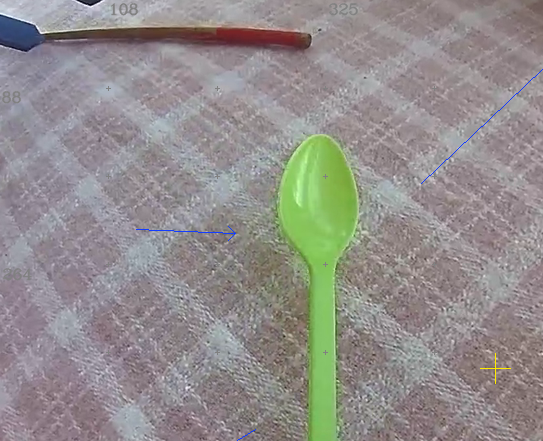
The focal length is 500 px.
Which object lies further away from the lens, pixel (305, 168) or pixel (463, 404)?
pixel (305, 168)
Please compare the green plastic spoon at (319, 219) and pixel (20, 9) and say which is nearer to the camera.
green plastic spoon at (319, 219)
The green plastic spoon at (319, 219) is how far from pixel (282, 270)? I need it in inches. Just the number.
1.1
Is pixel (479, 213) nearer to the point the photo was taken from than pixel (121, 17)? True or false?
True
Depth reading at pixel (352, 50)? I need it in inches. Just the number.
8.9
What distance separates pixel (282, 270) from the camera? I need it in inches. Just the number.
6.6
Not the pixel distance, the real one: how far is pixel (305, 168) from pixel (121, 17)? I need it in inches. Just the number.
7.8
